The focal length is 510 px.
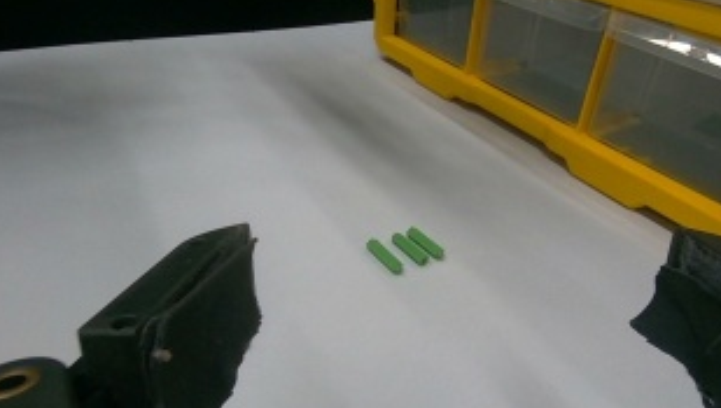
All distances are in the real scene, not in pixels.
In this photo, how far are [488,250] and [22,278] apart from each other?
228 millimetres

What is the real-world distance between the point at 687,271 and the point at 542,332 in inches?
5.74

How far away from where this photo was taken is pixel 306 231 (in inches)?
11.07

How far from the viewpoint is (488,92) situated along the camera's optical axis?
1.305 feet

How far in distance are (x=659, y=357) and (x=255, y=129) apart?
296 millimetres

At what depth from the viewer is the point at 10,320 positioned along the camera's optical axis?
22.7cm

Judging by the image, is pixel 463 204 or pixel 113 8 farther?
pixel 113 8

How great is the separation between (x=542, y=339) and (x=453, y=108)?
0.819 ft

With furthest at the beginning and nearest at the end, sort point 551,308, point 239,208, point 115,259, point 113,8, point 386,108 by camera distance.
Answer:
point 113,8 > point 386,108 > point 239,208 > point 115,259 > point 551,308

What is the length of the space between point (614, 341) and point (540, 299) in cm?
3.8

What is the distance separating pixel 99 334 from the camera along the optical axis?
6.5cm

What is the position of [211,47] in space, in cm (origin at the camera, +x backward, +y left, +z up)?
(-53.1, 14.9, 15.7)

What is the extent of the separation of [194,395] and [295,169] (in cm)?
26.7

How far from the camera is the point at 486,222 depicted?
0.29 metres

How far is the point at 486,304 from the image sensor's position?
23.5 cm

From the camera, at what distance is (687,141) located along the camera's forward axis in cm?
27.3

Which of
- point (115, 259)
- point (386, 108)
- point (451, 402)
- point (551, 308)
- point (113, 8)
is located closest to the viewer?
point (451, 402)

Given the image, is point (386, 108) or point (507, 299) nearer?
point (507, 299)

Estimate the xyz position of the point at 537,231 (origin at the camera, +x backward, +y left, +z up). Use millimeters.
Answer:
(-284, -103, -16)

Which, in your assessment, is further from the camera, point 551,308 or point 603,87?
point 603,87

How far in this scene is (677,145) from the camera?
0.917ft

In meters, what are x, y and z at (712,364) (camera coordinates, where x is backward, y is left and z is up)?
(-0.076, -0.057, -0.026)

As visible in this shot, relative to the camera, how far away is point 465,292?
242mm
